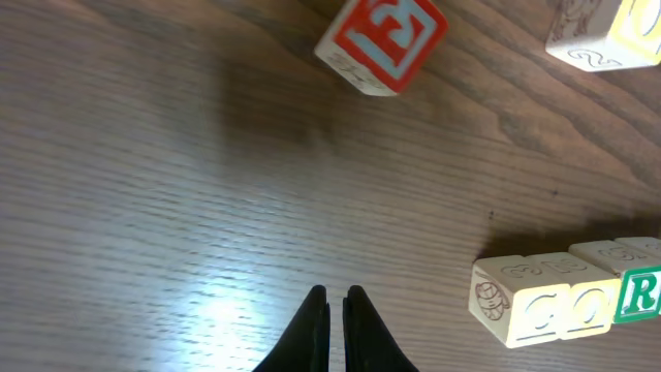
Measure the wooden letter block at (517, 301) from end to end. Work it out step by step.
Real span ≈ 4.4 cm
Edge pixels: (511, 347), (524, 257)
Apparent span = √((524 - 511)² + (347 - 257)²) = 91 px
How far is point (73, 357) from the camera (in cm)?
13.8
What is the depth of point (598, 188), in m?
0.181
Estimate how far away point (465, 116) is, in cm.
15.3
